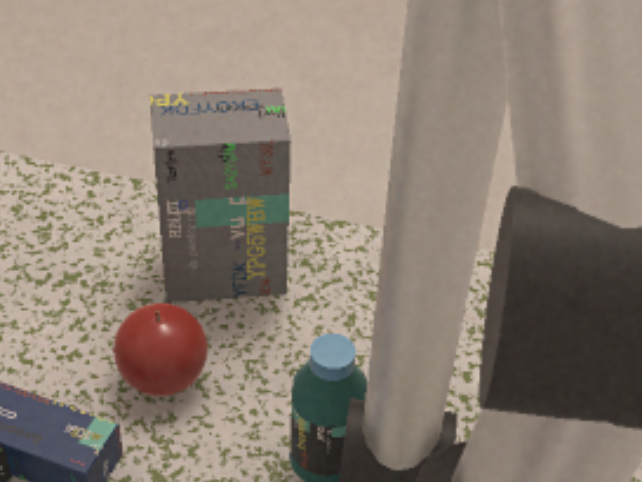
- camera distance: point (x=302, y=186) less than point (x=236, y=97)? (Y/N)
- N
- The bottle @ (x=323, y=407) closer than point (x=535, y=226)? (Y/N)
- N
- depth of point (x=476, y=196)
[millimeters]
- 549 mm
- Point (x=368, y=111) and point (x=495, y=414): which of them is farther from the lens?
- point (x=368, y=111)
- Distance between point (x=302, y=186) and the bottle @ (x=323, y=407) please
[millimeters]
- 1206 mm
